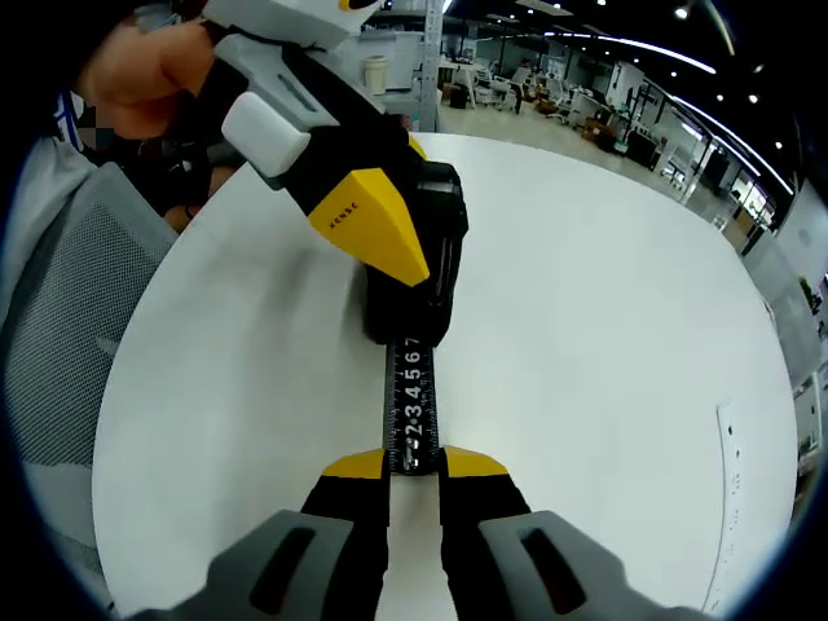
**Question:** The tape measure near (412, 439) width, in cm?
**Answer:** 2.3 centimetres

